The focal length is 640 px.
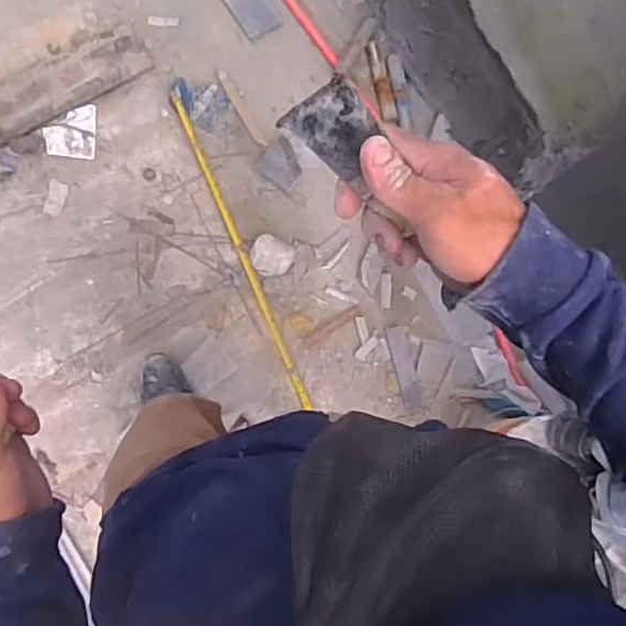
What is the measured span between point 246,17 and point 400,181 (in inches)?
52.35

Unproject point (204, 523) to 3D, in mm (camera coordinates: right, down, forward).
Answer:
(-78, 150, 448)

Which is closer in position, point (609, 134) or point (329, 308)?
point (609, 134)

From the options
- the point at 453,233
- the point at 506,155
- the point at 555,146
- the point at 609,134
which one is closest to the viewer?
the point at 453,233

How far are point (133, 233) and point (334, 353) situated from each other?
0.528 metres

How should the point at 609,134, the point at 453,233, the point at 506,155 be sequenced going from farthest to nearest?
the point at 506,155 → the point at 609,134 → the point at 453,233

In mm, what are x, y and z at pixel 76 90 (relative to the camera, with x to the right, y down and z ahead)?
(-535, -501, 1432)

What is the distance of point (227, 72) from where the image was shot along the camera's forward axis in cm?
148.8

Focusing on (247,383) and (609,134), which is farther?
(247,383)

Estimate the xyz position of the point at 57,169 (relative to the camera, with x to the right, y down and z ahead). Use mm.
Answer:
(-574, -321, 1419)

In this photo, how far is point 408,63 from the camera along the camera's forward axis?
1.503 metres

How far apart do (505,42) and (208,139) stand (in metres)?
0.656

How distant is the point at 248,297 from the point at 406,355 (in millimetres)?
383

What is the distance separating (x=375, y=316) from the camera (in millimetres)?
1463

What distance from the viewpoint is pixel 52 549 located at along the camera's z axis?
1.370ft

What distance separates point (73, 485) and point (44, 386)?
0.737ft

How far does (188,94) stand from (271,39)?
0.784 feet

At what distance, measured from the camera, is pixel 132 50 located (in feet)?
4.767

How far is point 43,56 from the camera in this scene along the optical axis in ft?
4.709

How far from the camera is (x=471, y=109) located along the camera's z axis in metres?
1.398

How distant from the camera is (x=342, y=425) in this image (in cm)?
38.5

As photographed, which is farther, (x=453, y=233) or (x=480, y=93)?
(x=480, y=93)

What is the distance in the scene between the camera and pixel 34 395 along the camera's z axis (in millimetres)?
1361
